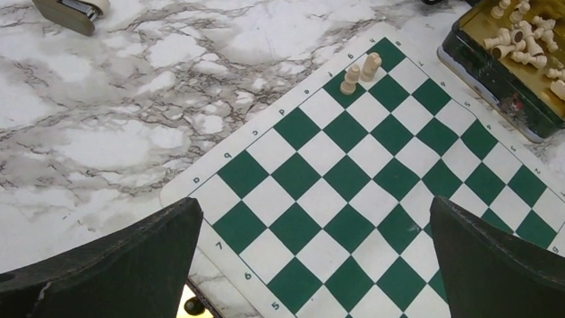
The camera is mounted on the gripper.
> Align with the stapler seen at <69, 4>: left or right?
left
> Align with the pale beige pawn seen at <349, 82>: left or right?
right
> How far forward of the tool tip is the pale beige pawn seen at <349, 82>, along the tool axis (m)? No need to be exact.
0.25 m
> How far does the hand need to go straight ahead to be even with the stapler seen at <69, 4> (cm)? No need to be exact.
29 cm
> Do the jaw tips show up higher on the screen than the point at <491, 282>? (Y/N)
Y
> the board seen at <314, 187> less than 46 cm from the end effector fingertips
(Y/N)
Y
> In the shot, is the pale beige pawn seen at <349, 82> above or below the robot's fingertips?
above
